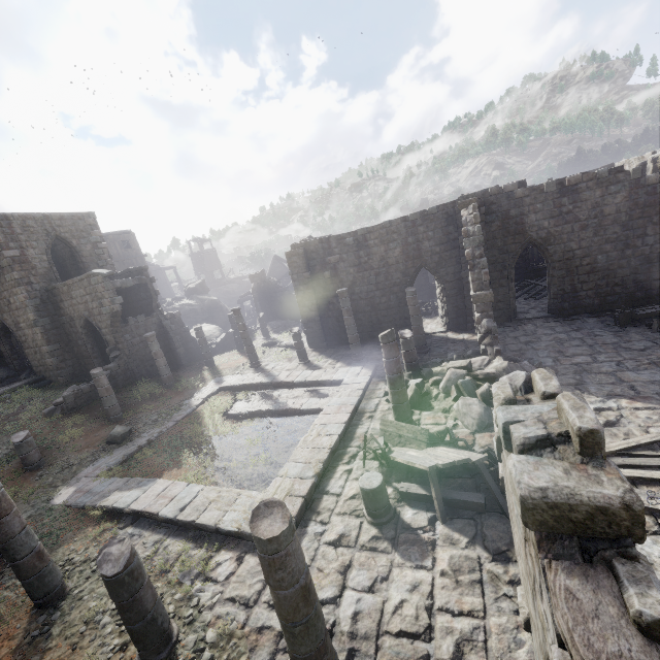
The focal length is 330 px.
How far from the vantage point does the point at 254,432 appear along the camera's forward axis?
1352 centimetres

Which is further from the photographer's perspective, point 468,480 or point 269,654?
point 468,480

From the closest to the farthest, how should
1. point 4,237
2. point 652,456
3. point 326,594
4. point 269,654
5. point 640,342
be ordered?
1. point 269,654
2. point 326,594
3. point 652,456
4. point 640,342
5. point 4,237

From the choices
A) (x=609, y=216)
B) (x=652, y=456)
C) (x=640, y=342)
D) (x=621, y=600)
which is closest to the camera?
(x=621, y=600)

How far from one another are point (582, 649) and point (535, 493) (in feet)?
2.93

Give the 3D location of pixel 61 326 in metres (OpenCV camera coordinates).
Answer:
(-17.03, -0.23, 20.92)

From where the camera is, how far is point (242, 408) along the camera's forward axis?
16078 mm

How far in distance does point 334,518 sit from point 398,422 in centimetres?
334

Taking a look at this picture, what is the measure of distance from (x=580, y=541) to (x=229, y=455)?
452 inches

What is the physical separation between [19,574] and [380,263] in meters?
17.9

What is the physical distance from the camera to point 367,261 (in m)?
19.4

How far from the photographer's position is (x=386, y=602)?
19.3ft

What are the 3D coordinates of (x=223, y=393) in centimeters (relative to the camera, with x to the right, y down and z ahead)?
(-579, 344, 1791)

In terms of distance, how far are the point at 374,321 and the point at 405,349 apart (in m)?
7.11

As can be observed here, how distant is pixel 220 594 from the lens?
675cm

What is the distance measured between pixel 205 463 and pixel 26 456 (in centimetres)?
728

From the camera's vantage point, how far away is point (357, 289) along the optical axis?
20.1 m

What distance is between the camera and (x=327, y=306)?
2108 cm

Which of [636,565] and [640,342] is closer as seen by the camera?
[636,565]

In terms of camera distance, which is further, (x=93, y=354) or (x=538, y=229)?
(x=93, y=354)

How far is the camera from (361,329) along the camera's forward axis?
20.8 meters

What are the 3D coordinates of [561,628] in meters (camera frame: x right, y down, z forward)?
(1.60, 2.06, 2.28)

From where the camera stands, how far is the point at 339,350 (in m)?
20.7
